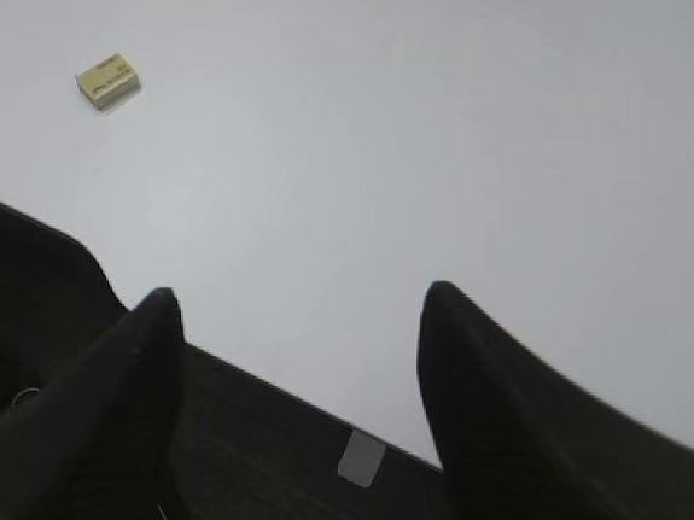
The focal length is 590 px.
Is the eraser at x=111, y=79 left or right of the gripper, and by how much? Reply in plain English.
0.114 m left or so.

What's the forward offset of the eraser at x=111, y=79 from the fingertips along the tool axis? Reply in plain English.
0.268 m in the pointing direction.

